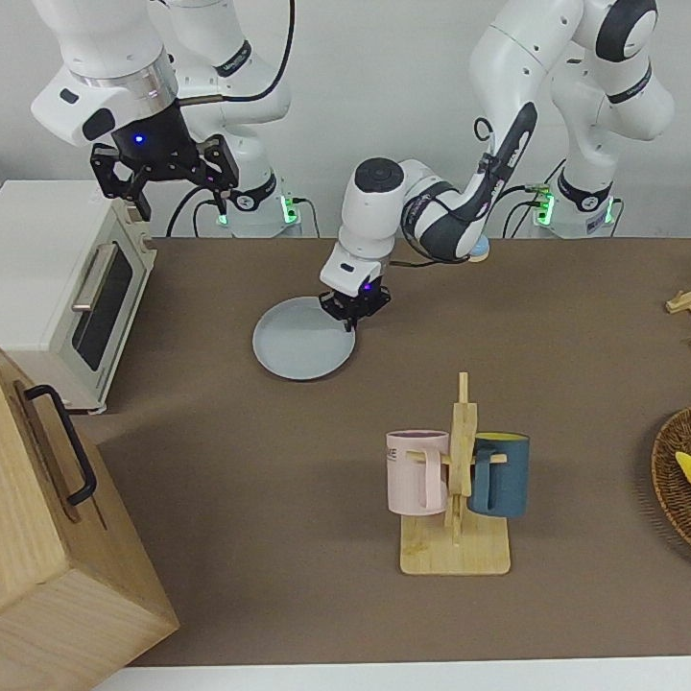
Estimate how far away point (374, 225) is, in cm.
84.9
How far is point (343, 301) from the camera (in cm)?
102.0
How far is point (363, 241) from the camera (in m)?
0.878
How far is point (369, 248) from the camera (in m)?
0.890
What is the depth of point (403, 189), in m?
0.836
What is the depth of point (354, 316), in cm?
107.5
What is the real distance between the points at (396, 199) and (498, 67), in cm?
22.9
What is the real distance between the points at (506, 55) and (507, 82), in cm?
3.4
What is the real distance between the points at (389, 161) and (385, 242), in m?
0.119
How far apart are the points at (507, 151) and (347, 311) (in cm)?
39.0
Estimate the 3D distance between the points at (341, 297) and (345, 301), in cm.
1.5
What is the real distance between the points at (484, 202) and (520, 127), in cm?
11.5
